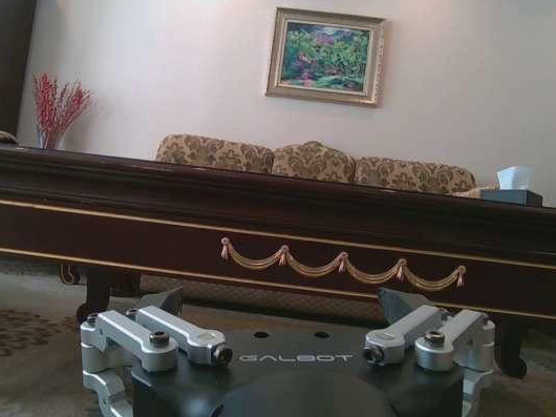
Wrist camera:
- Let me know whether pixel 337,141 is farther from the camera than 5.6 m. Answer yes or no.
- no
- Estimate the camera's range to pixel 317,24.
- 2.94 m
- How far away from the viewer does pixel 154,29 sit?
- 2.94 m
- How far into the scene is pixel 115,283, counting from the camera?
- 1.91 m
- Say the depth of pixel 176,160.
- 2.53 m
- Which sits in front relative to the camera, pixel 114,147 or pixel 52,414?
- pixel 52,414
